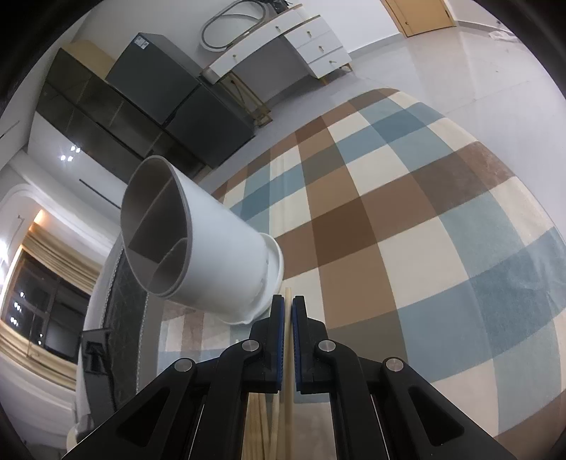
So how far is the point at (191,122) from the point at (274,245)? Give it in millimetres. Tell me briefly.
Roughly 1654 millimetres.
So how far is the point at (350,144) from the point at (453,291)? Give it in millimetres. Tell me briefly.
Roughly 233 millimetres.
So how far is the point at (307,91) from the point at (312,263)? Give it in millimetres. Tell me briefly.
Roughly 1878 millimetres.
